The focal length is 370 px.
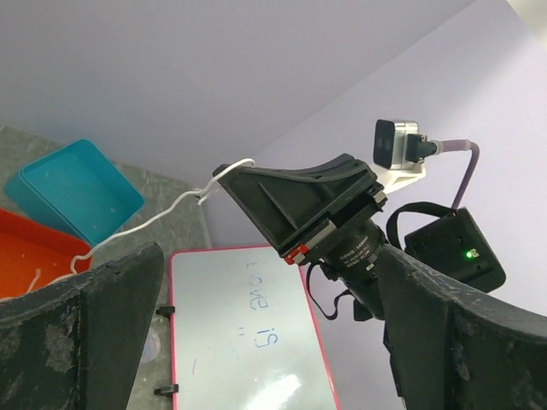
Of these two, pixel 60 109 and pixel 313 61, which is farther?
pixel 313 61

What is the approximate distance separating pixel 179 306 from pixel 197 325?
5.5cm

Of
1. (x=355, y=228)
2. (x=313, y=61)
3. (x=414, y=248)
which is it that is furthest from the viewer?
(x=313, y=61)

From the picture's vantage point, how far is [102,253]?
72.8 cm

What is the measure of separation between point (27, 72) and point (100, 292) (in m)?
0.689

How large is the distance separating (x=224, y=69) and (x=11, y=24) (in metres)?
0.351

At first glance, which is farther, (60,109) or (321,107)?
(321,107)

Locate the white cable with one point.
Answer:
(153,218)

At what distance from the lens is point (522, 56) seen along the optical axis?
2.292 feet

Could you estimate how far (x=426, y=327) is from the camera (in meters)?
0.097

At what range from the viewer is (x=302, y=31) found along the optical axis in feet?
2.393

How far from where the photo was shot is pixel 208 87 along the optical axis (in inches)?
30.81

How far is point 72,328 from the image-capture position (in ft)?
0.284

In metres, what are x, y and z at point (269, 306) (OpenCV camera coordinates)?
(-0.008, 0.220, 0.800)

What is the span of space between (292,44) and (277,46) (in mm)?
34

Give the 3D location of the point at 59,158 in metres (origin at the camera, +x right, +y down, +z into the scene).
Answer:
(-0.432, -0.094, 0.753)

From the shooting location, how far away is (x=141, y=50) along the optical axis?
0.660m

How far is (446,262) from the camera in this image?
0.299 m
